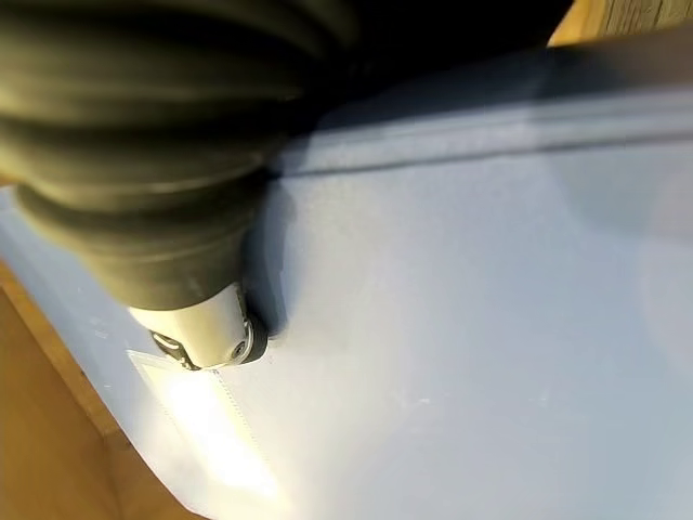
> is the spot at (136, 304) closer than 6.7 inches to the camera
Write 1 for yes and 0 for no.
1
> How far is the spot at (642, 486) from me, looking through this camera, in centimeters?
Estimated at 7.9 centimeters.
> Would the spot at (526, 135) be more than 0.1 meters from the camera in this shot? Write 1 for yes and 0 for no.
0
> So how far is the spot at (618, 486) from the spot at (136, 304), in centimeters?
I get 12.3 centimeters.
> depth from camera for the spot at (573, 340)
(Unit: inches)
Looks like 2.6 inches.
